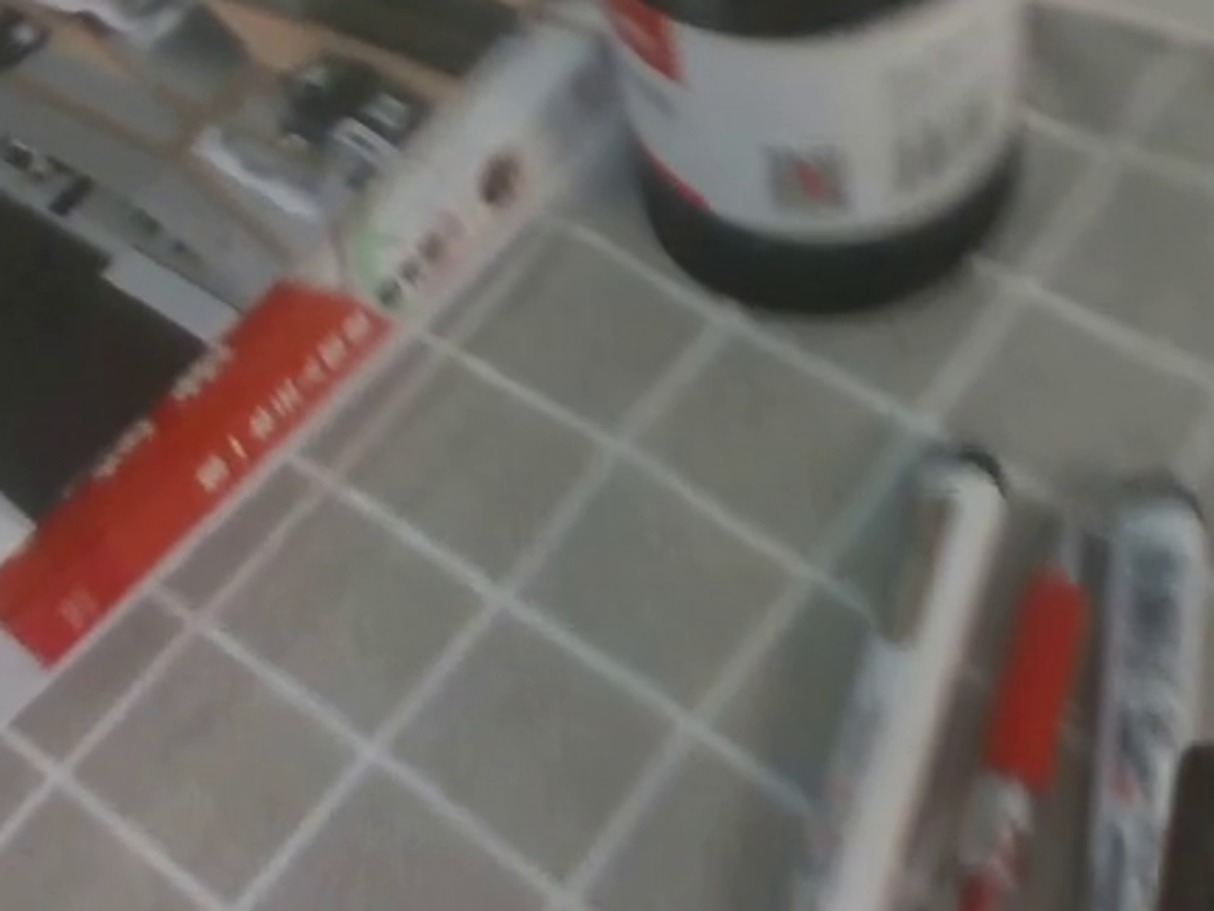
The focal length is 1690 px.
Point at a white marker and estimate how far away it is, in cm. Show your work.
Location: (904, 693)
Edges: (818, 824), (903, 851)
Span in the image = sqrt((903 - 818)^2 + (851 - 824)^2) = 89 px
Actual span: about 1.5 cm
Depth = focal length * actual span / span in the image = 1690 * 1.5 / 89 = 28.5 cm
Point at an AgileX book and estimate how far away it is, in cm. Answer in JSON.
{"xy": [138, 144], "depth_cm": 37.8}
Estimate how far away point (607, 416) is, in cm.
35.2
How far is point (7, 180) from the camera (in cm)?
37.9
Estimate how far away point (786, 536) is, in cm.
33.2
